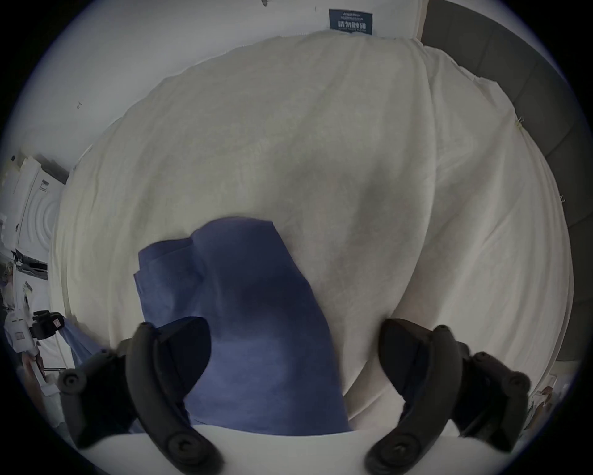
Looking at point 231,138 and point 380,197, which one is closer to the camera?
point 380,197

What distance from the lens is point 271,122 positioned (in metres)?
0.15

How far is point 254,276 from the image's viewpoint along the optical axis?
10.5 cm

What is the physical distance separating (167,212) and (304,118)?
15.9cm

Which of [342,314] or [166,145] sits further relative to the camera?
[166,145]

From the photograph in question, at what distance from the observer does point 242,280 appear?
104 millimetres

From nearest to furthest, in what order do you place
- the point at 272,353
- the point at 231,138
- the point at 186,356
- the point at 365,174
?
the point at 186,356 → the point at 272,353 → the point at 365,174 → the point at 231,138

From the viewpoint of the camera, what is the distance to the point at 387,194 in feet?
0.36

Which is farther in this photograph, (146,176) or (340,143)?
(146,176)

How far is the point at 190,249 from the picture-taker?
0.12 m

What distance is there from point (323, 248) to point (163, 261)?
119 millimetres

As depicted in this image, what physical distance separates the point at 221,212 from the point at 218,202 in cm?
1.0

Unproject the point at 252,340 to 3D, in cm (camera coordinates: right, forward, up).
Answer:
(-2.7, 9.4, -6.3)

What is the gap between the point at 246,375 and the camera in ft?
0.30

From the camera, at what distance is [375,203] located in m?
0.11

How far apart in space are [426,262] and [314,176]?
0.10 meters

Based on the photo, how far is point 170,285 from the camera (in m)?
0.10

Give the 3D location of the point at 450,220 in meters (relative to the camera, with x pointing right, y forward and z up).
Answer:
(0.113, 0.096, 0.013)

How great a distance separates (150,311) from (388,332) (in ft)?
0.55

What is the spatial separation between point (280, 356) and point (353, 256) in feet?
0.25

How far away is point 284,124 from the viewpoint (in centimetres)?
14.5

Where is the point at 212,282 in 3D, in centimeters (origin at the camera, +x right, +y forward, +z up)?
(-5.5, 10.5, -2.9)

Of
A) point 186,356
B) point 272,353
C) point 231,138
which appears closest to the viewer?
point 186,356
